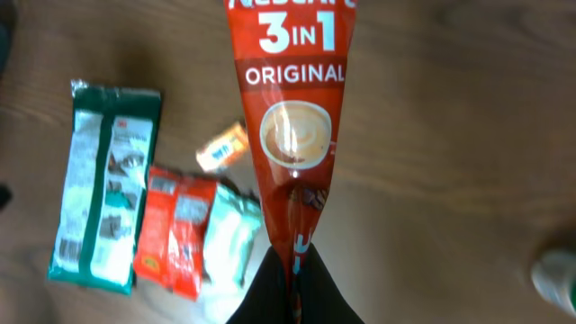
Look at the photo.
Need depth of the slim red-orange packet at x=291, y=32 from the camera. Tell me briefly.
The depth of the slim red-orange packet at x=291, y=32 is 7.1 cm.
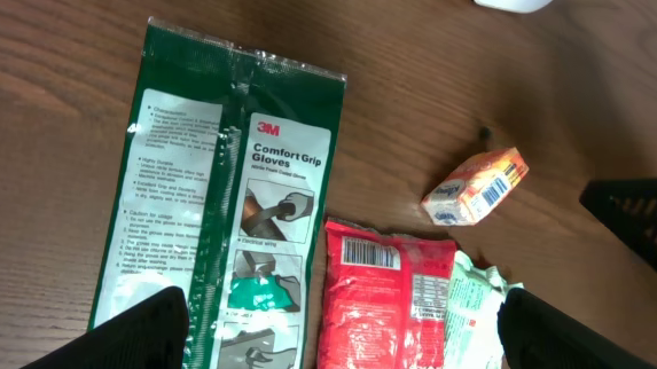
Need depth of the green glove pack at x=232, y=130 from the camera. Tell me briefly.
The depth of the green glove pack at x=232, y=130 is 25.3 cm.
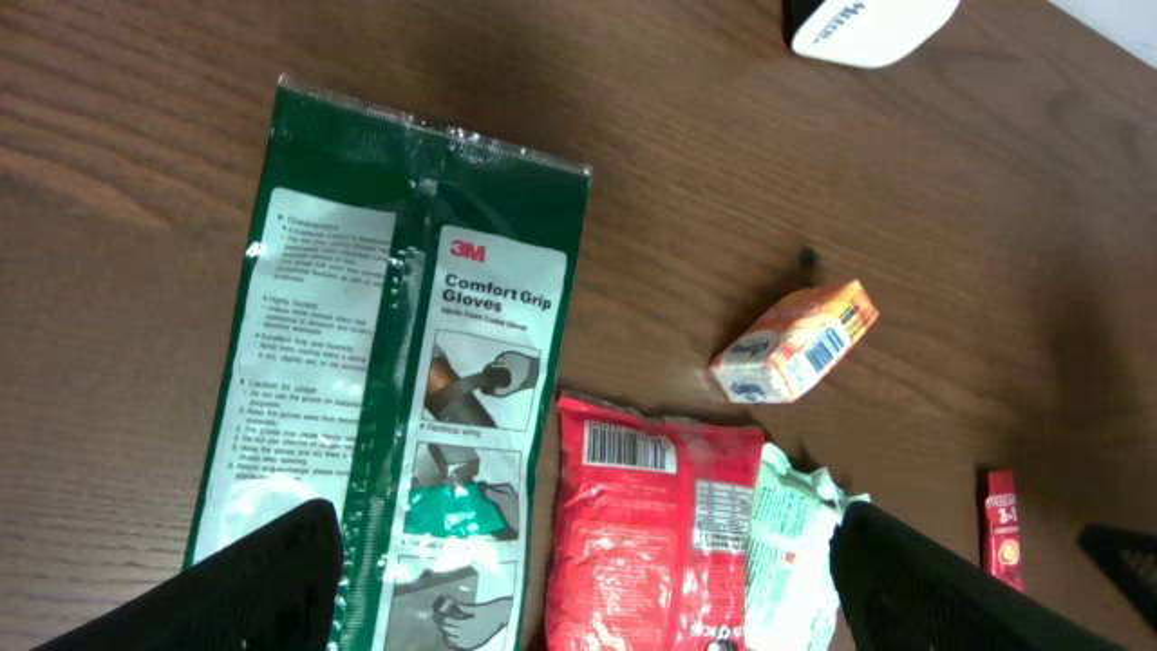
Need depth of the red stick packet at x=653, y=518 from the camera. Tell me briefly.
The depth of the red stick packet at x=653, y=518 is 26.3 cm.
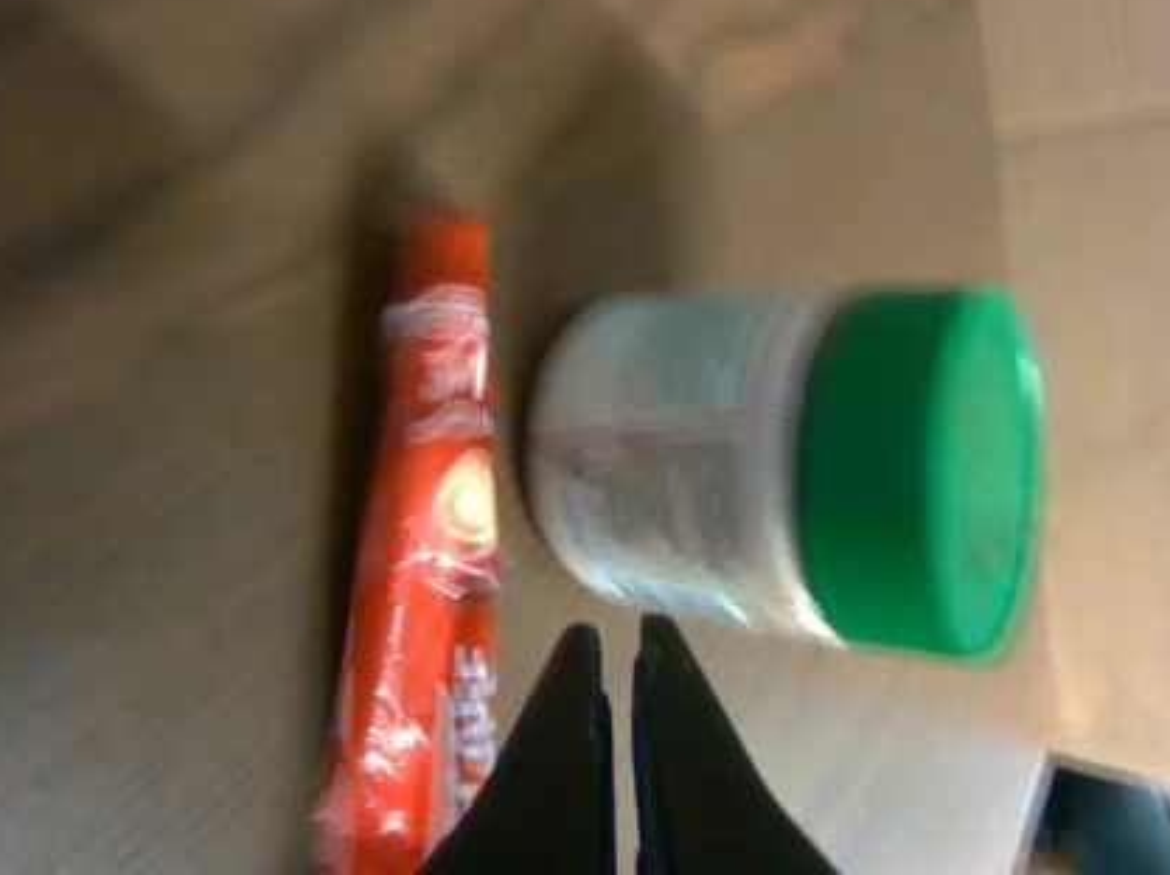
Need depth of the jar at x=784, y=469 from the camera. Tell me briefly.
The depth of the jar at x=784, y=469 is 14.8 cm.
